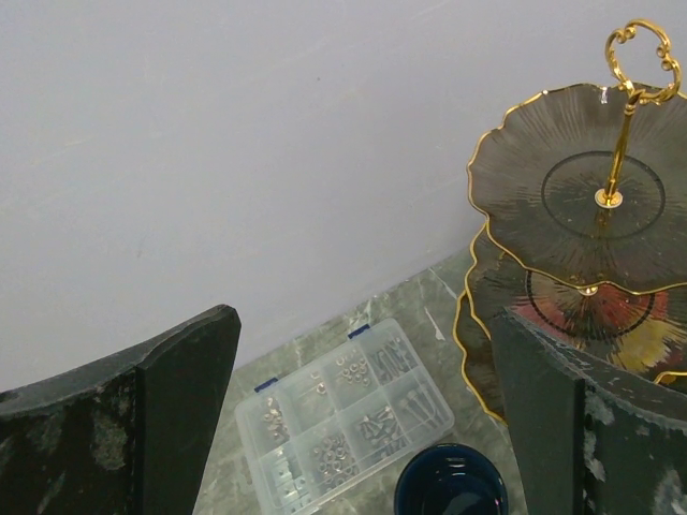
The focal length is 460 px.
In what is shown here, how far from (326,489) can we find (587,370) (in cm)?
40.2

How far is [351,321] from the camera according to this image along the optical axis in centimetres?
57.9

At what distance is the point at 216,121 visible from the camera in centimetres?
38.6

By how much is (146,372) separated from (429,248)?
50.0cm

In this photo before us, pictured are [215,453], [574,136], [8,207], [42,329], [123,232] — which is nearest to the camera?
[574,136]

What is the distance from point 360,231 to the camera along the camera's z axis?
519 mm

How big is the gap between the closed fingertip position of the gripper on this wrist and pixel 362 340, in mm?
369

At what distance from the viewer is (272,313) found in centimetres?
56.3

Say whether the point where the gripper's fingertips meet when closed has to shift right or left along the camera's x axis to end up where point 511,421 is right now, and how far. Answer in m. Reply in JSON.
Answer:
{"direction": "right", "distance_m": 0.040}

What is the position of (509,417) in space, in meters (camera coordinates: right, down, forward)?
(0.047, 0.045, 0.126)

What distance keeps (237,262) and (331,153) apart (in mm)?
152

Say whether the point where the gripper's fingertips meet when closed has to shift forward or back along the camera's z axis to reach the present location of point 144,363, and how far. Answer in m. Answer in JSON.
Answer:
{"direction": "back", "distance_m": 0.050}

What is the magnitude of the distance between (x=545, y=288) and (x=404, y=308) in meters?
0.203

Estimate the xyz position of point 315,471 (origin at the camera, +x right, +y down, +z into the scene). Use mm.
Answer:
(-27, 206, 446)

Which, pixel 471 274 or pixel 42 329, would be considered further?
pixel 42 329

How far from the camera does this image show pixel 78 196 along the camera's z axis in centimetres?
39.2

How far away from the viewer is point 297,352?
57.8 cm

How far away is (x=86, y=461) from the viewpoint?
0.077m

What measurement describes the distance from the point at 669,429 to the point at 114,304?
501 mm

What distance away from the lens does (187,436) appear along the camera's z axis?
0.375ft

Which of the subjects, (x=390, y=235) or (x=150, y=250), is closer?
(x=150, y=250)

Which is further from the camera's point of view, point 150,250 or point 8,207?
point 150,250

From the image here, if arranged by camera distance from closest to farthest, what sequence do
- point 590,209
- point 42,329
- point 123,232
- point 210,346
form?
point 210,346 → point 590,209 → point 123,232 → point 42,329

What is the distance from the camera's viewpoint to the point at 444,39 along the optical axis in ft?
1.311

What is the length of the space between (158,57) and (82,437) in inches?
12.95

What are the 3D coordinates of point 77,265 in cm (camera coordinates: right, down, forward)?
(-23.8, 0.7, 43.6)

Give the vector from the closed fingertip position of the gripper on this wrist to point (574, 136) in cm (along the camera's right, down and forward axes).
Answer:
(15.9, -10.5, 16.9)
